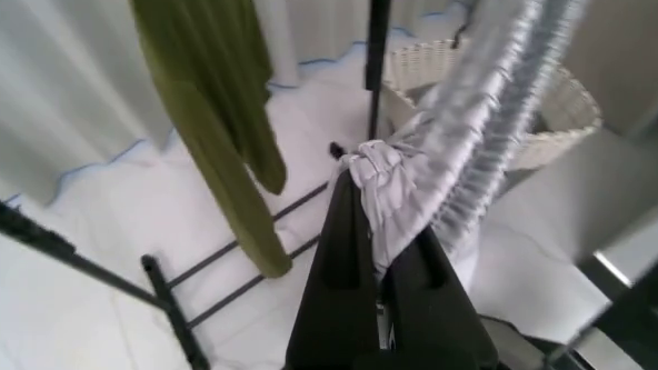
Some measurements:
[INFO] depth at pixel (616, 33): 1.195 meters
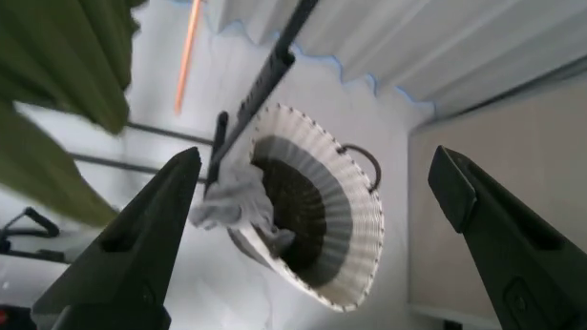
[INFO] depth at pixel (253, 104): 0.618 meters
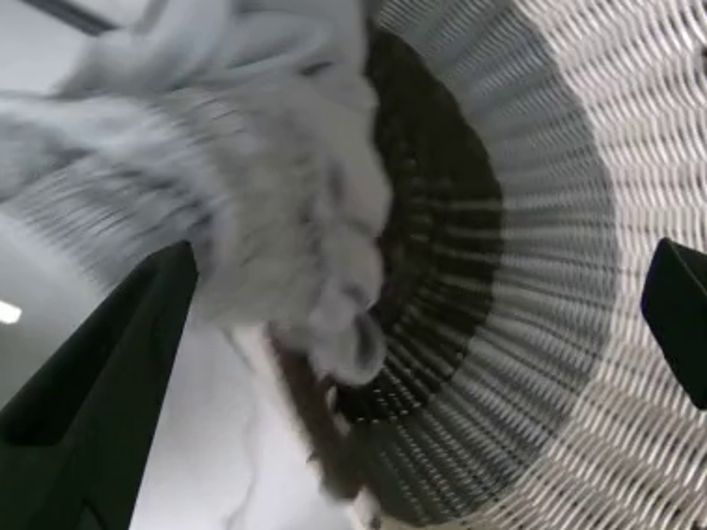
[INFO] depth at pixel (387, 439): 0.594 meters
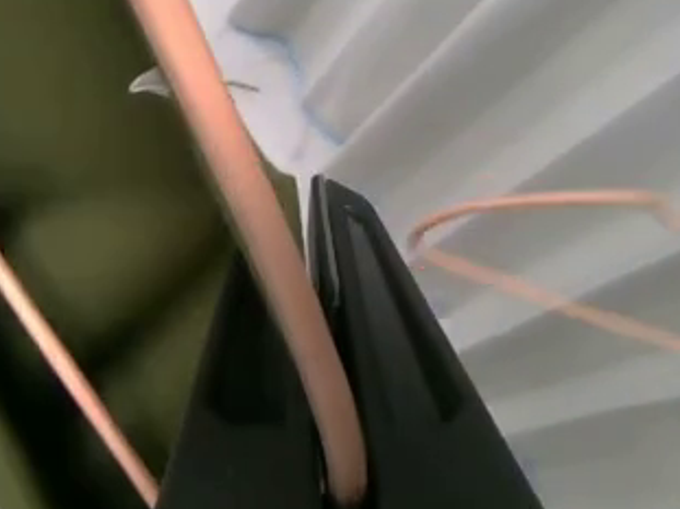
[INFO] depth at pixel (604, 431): 1.183 meters
